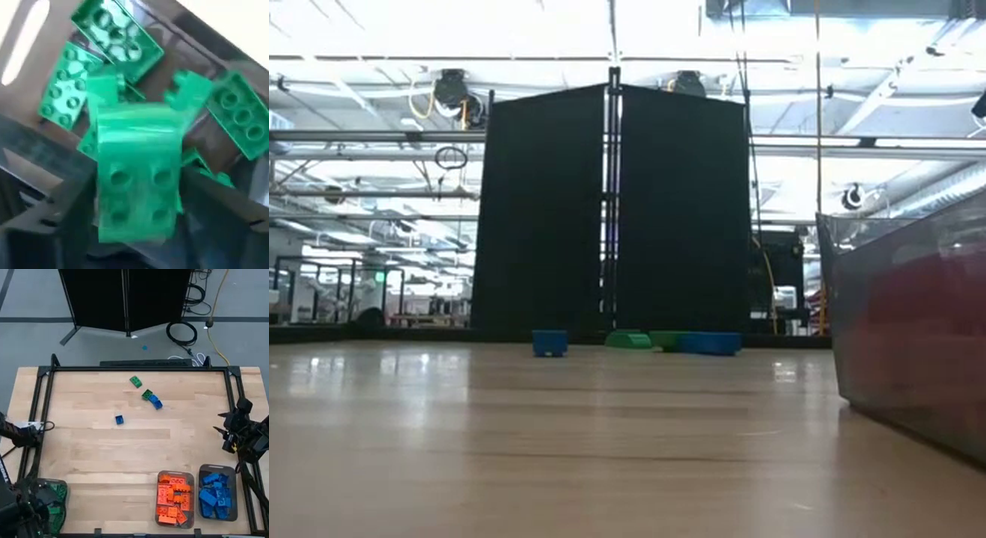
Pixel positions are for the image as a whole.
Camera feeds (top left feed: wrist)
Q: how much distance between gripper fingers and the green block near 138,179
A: 15 mm, roughly.
